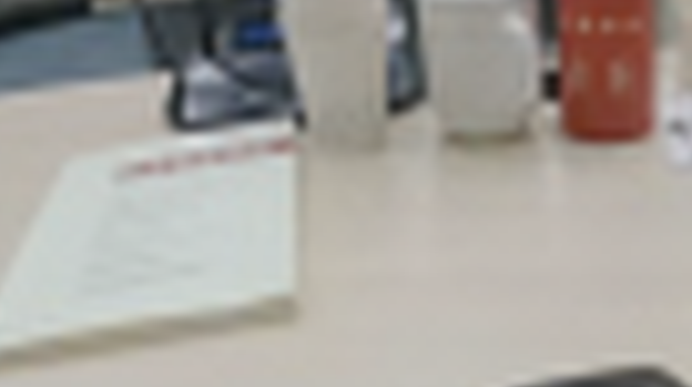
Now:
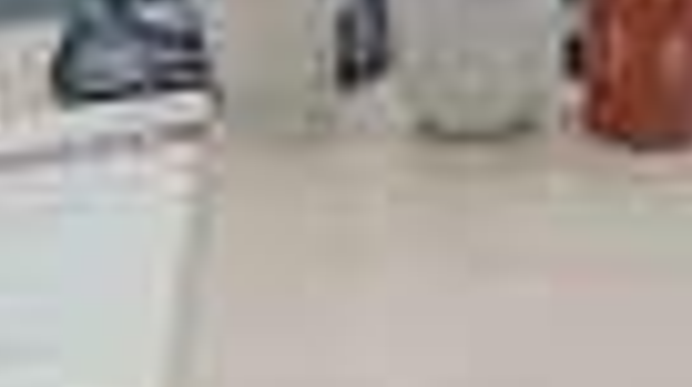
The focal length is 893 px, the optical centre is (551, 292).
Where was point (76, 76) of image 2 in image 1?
[187, 110]
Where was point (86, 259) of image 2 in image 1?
[228, 219]
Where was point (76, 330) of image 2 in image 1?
[230, 255]
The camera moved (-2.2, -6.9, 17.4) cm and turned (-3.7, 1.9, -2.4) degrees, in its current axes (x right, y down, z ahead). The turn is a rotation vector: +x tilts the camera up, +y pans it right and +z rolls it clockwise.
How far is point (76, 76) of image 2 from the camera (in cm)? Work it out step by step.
Match in image 1: (187, 110)
Lens distortion: too large to triangulate
Depth by eye: about 44.4 cm
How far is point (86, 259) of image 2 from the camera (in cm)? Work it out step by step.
Match in image 1: (228, 219)
Lens distortion: too large to triangulate
Depth by eye: about 30.9 cm
